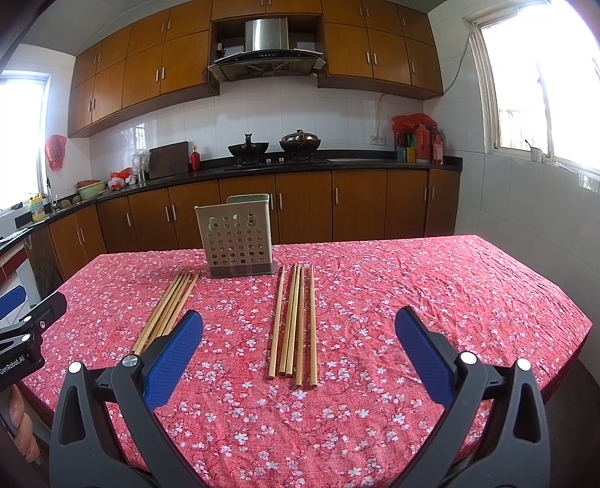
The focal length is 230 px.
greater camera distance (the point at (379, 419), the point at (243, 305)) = point at (243, 305)
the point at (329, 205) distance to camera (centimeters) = 162.8
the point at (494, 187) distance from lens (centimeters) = 126.3
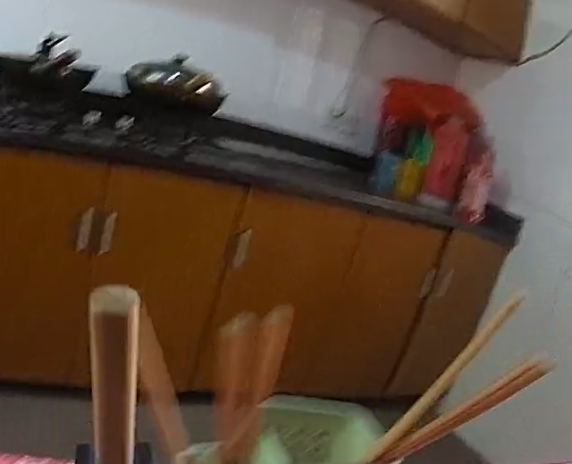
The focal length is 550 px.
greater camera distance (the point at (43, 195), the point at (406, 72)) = point at (406, 72)
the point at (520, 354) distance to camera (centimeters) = 200.4
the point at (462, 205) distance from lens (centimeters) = 212.6
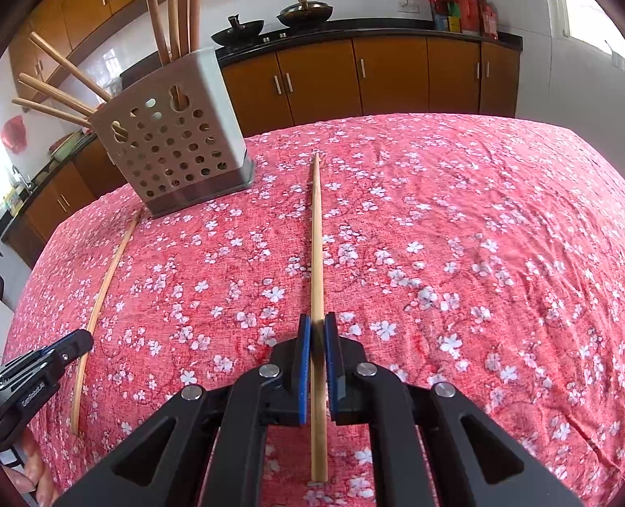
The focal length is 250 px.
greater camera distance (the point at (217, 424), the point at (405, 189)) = point at (405, 189)
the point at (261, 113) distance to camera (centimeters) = 120.6
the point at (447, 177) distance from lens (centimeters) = 20.3
